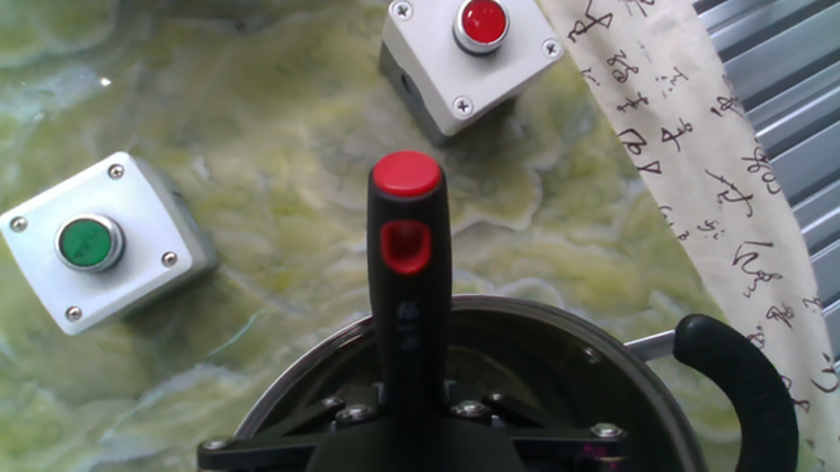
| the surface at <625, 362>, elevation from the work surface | 13 cm |
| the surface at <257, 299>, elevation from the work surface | 0 cm |
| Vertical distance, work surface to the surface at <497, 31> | 10 cm |
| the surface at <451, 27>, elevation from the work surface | 8 cm |
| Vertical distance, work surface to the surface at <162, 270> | 7 cm |
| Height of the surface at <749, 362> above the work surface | 13 cm |
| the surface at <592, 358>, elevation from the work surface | 12 cm |
